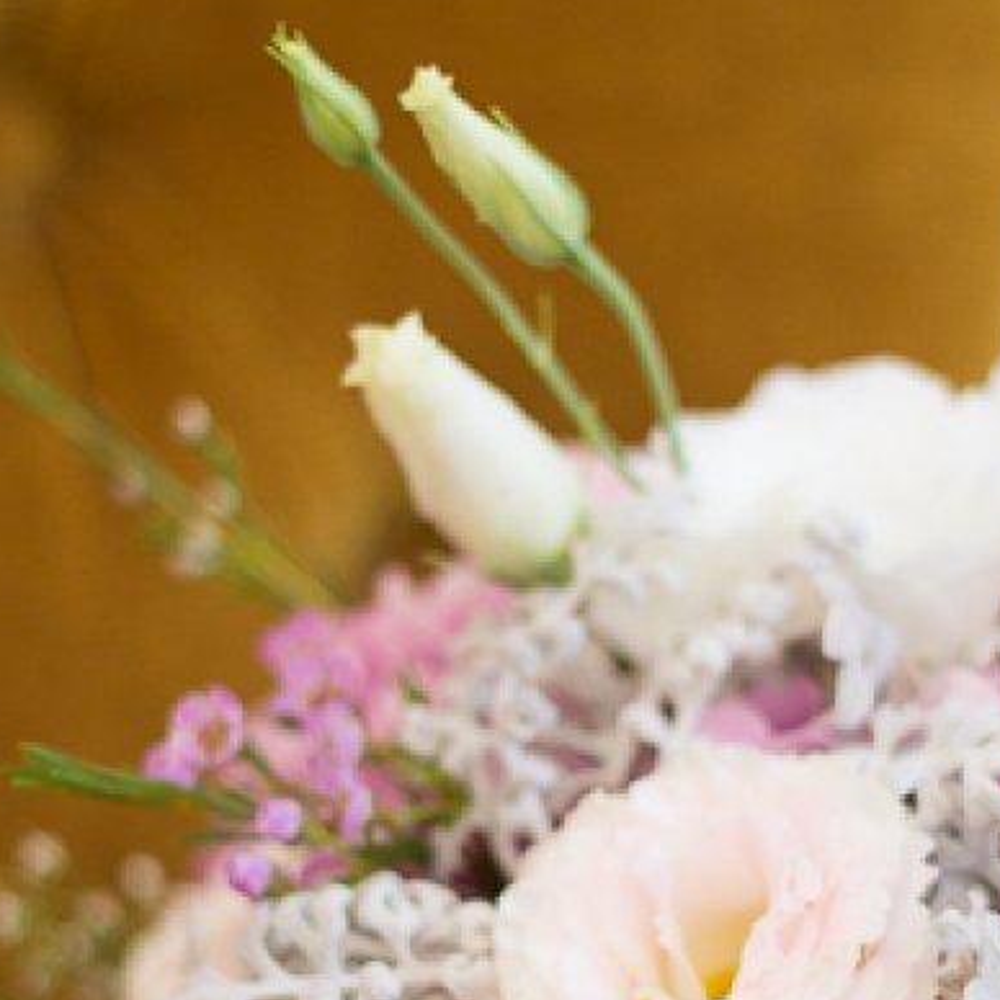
**Question:** What's farther from the viewpoint: the white lisianthus flower at (862, 485) or the green stem at (148, 478)?
**Answer:** The green stem.

